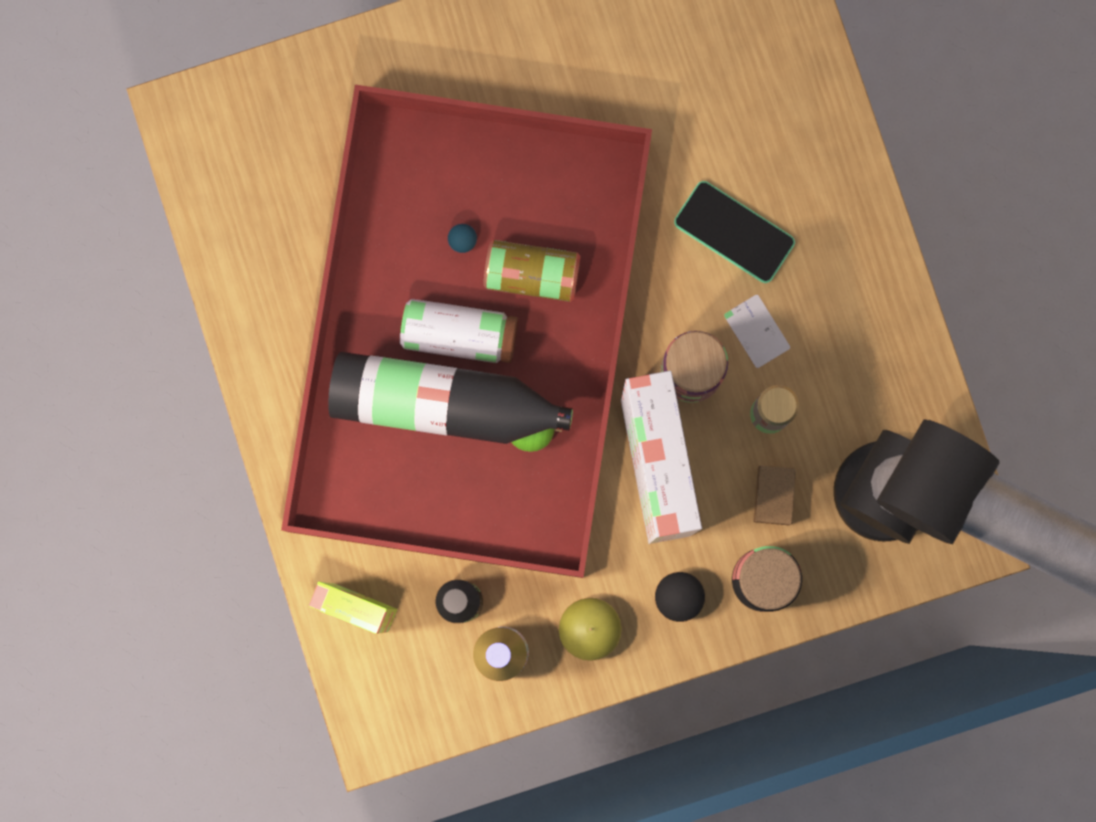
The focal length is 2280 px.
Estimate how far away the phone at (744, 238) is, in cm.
306.0
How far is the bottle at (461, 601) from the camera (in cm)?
302.3
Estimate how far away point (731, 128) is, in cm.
309.1
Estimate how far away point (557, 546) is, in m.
3.041
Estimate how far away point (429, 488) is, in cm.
305.0
